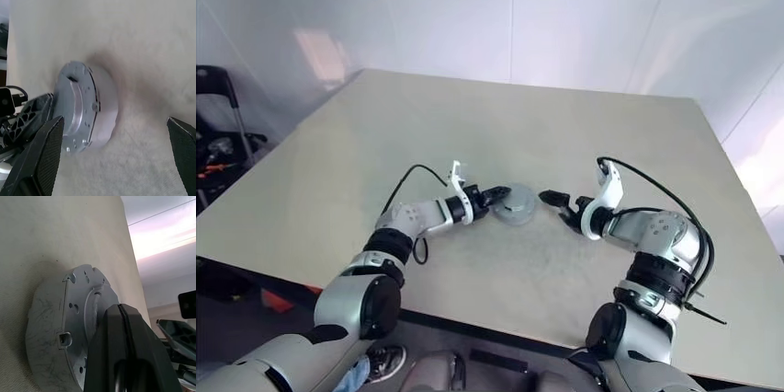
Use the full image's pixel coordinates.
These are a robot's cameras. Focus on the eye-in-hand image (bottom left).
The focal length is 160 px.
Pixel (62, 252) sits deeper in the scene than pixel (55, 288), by 2.6 inches.
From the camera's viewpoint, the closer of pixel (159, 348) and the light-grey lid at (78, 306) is pixel (159, 348).
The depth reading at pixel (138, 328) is 2.6 inches.
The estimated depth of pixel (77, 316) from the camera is 3.5 inches.
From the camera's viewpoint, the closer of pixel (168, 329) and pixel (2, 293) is pixel (2, 293).
